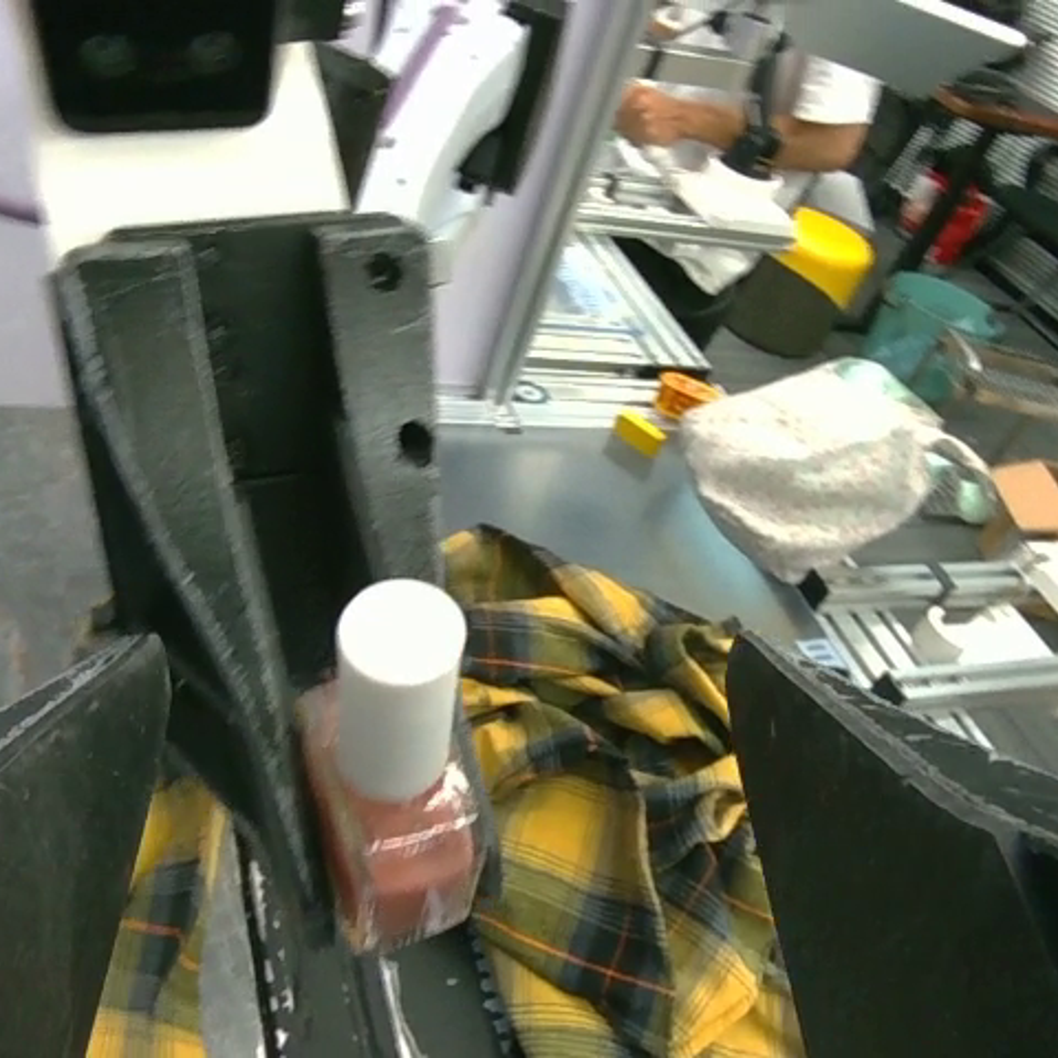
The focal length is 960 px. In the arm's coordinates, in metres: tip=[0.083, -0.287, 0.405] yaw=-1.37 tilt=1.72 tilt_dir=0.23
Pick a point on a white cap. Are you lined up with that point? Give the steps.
White cap: pixel (402, 618)
Going straight down, the gripper lands: below the image
Offset right in the image ~ -0.012 m
Offset up in the image ~ -0.018 m (measured in the arm's xy plane; from this camera angle, the point appears above the landing spot)
Image right, in the arm's axes = (cos(yaw), sin(yaw)) = (cos(-1.37), sin(-1.37)) = (0.199, -0.980)
Image up, in the arm's axes = (-sin(yaw), cos(yaw)) = (0.980, 0.199)
Move = offset right * image right + offset up * image up = -0.012 * (0.199, -0.980) + (-0.018) * (0.980, 0.199) = (-0.020, 0.008) m
Goal = tip + move = (0.083, -0.287) + (-0.020, 0.008) = (0.063, -0.279) m
Length of the move = sqrt((-0.020)**2 + 0.008**2) = 0.022 m
Lined up (within 0.02 m)? 0.022 >= 0.02, so no
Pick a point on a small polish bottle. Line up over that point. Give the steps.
Small polish bottle: pixel (395, 799)
Going straight down, the gripper lands: below the image
Offset right in the image ~ -0.007 m
Offset up in the image ~ -0.024 m (measured in the arm's xy plane; from this camera angle, the point appears above the landing spot)
Image right, in the arm's axes = (cos(yaw), sin(yaw)) = (cos(-1.37), sin(-1.37)) = (0.199, -0.980)
Image up, in the arm's axes = (-sin(yaw), cos(yaw)) = (0.980, 0.199)
Move = offset right * image right + offset up * image up = -0.007 * (0.199, -0.980) + (-0.024) * (0.980, 0.199) = (-0.025, 0.002) m
Goal = tip + move = (0.083, -0.287) + (-0.025, 0.002) = (0.058, -0.285) m
Length of the move = sqrt((-0.025)**2 + 0.002**2) = 0.025 m
Already lined up (within 0.02 m)? 0.025 >= 0.02, so no
